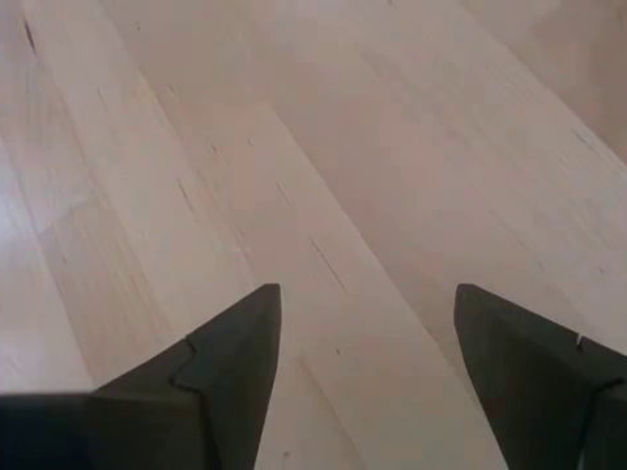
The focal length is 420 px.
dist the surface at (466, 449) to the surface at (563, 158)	0.108 m
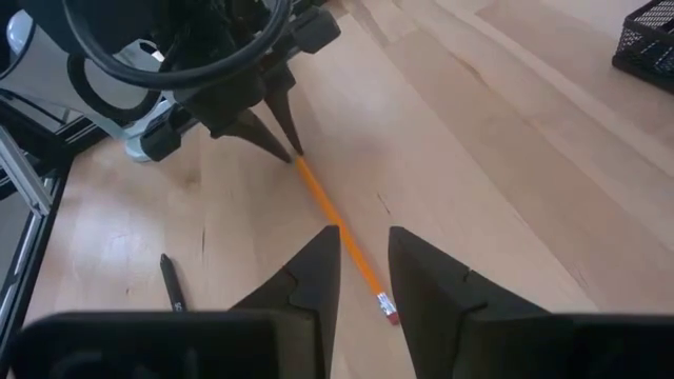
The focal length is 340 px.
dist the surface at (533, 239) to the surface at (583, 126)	0.092 m
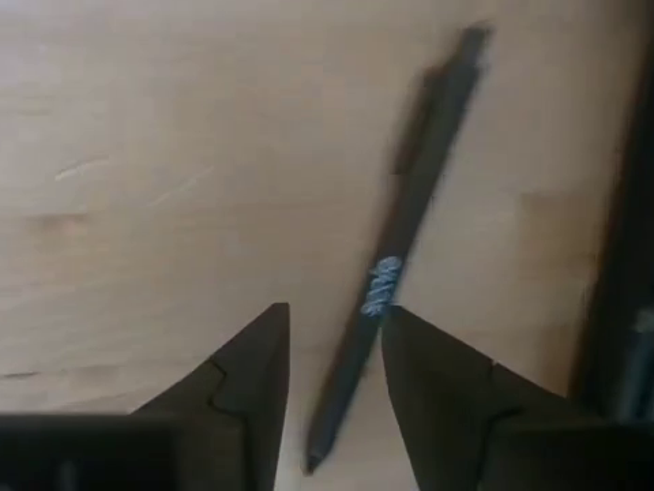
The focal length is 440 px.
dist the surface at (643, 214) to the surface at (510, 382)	0.107 m
